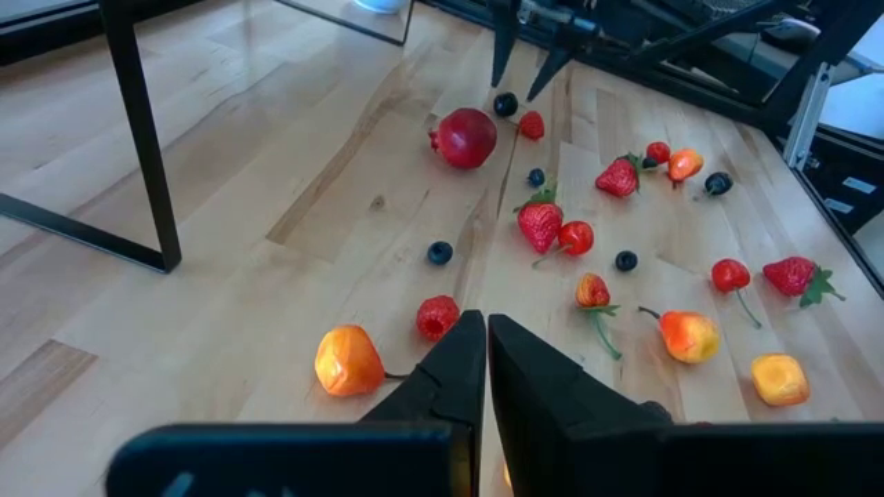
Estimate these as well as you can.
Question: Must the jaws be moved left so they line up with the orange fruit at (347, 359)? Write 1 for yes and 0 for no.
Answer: 1

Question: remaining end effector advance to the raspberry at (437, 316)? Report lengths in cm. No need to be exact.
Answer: about 13 cm

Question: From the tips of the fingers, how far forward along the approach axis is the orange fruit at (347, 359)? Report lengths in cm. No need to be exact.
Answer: about 8 cm

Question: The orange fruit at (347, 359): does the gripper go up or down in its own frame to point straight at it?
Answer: down

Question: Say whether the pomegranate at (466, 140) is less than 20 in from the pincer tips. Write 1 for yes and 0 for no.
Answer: 1

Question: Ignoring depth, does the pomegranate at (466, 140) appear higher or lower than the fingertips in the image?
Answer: higher

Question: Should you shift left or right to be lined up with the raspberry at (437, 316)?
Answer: left

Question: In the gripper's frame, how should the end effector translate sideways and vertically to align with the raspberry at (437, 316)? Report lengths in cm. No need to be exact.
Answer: left 2 cm; down 6 cm

